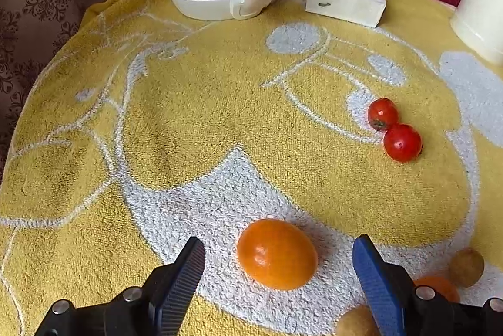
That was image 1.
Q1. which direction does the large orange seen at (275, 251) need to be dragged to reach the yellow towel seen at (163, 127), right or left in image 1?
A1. left

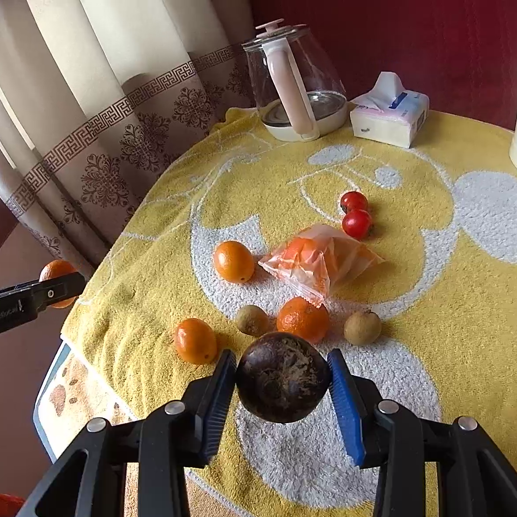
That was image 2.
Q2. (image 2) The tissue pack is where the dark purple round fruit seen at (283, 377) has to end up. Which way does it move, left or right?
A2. right

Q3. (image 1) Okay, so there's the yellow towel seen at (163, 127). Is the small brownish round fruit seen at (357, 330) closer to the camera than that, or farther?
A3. closer

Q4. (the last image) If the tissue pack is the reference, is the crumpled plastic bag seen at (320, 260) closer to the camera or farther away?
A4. closer

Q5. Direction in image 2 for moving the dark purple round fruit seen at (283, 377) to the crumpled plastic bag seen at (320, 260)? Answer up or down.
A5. up

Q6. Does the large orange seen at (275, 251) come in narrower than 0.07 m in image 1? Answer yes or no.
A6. yes

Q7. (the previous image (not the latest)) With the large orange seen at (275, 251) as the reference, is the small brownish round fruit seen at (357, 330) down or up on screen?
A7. down

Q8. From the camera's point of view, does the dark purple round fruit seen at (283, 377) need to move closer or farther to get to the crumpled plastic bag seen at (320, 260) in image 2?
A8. farther

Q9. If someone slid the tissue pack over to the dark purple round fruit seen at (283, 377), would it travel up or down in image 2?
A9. down

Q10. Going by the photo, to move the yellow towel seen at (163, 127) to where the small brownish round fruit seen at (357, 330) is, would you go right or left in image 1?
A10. right

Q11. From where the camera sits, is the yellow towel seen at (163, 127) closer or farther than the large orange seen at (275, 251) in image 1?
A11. farther

